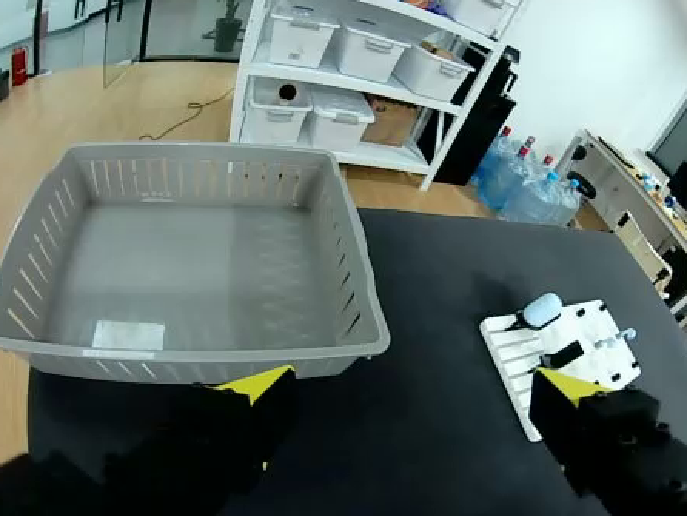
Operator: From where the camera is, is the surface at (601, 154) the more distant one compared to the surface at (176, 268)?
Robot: Yes.
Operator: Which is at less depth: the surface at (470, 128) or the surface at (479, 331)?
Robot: The surface at (479, 331).
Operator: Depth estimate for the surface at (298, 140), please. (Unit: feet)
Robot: 5.2ft.
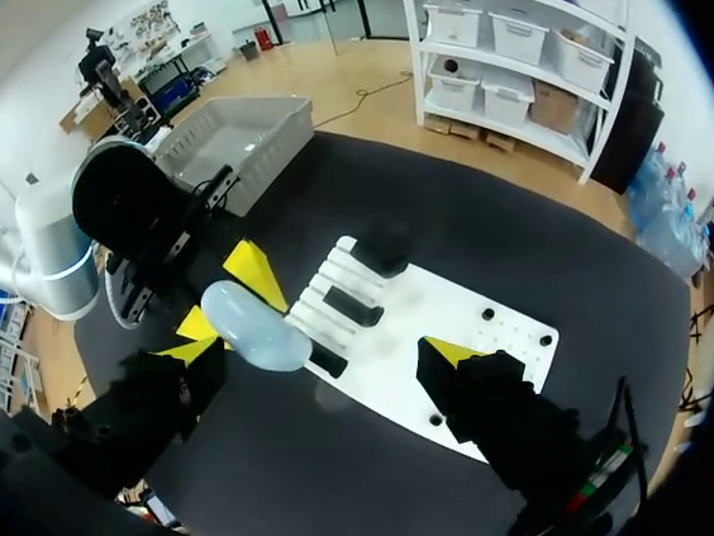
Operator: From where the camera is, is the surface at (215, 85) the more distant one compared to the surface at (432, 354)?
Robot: Yes.
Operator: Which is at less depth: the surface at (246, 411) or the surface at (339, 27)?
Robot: The surface at (246, 411).
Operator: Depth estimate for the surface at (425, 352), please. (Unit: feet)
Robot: 0.3ft.
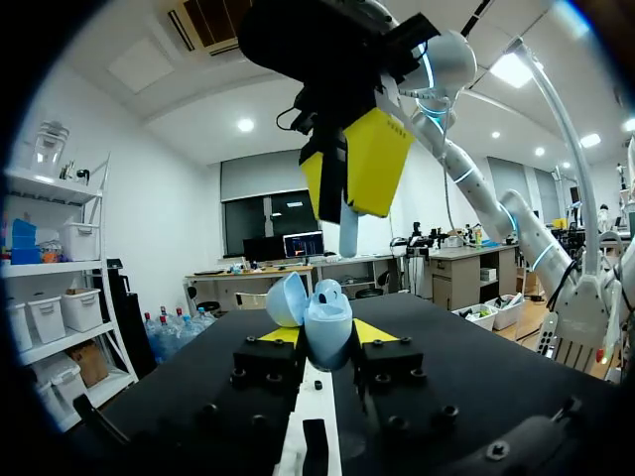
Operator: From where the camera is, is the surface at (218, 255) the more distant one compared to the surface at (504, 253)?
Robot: Yes.
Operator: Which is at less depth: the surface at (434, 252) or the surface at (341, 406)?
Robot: The surface at (341, 406).
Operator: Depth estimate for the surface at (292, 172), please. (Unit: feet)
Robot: 10.0ft.
